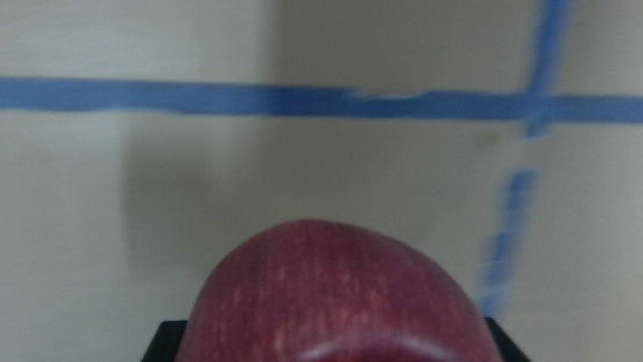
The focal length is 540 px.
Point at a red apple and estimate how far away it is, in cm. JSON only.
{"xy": [323, 321], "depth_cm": 12.2}
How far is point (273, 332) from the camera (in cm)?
12.2
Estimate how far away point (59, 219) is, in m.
0.195
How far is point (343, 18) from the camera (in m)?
0.194
